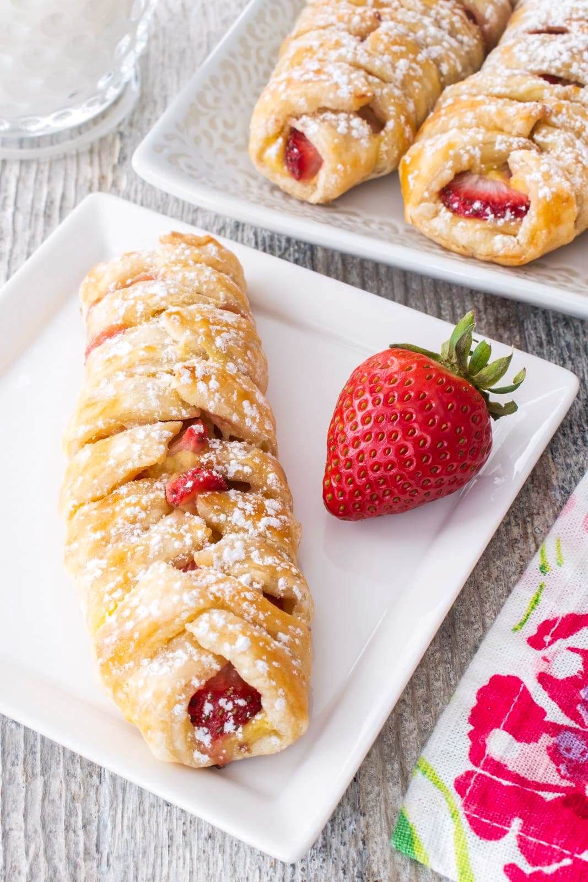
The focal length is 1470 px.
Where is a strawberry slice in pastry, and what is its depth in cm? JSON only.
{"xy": [484, 198], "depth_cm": 38.7}
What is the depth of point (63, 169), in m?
0.45
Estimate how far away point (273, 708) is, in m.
0.30
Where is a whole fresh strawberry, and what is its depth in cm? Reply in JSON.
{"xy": [413, 425], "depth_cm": 32.2}
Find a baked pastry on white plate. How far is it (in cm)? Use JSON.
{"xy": [183, 511], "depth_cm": 31.6}
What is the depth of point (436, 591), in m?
0.33
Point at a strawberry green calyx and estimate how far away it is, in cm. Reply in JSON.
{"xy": [474, 365], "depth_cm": 33.3}
